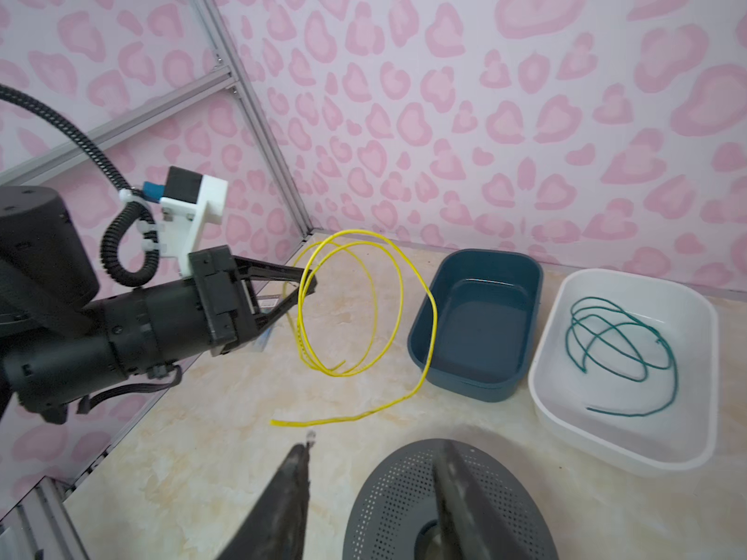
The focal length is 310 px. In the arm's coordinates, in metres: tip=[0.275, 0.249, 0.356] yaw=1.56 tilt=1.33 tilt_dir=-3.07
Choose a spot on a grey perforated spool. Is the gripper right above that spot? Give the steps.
Grey perforated spool: at (397, 491)
Where the gripper would land: below the picture
Offset right in the picture ~ -0.050 m
Offset up in the picture ~ 0.076 m
Picture right, in the arm's axes = (cos(yaw), sin(yaw)) = (cos(1.56), sin(1.56)) = (0.011, 1.000)
Picture up, in the arm's axes = (-sin(yaw), cos(yaw)) = (-1.000, 0.011)
Move = offset right * picture right + offset up * picture up = -0.050 * (0.011, 1.000) + 0.076 * (-1.000, 0.011) = (-0.077, -0.049) m
Goal = tip + move = (0.275, 0.249) + (-0.077, -0.049) = (0.198, 0.200) m
Length of the move = sqrt((-0.077)**2 + (-0.049)**2) = 0.091 m
Lined up (within 0.02 m)? 0.091 >= 0.02, so no
